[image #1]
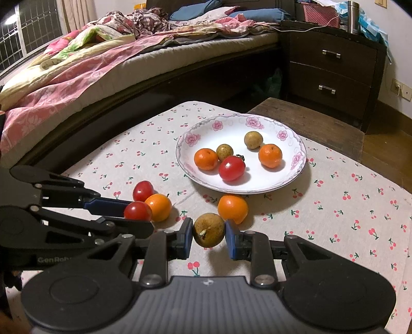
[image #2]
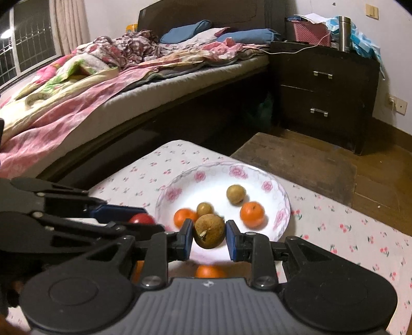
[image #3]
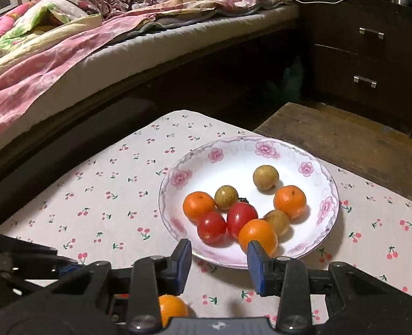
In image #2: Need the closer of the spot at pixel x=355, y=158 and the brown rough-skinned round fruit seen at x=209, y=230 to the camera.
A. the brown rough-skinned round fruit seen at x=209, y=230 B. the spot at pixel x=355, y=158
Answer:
A
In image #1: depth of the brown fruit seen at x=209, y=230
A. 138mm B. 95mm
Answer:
A
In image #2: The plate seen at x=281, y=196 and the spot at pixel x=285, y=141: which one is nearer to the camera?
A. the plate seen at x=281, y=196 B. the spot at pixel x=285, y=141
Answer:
A
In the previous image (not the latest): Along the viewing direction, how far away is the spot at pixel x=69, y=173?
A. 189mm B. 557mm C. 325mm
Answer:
C
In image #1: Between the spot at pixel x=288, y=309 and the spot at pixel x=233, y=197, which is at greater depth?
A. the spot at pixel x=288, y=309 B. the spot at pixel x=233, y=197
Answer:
B
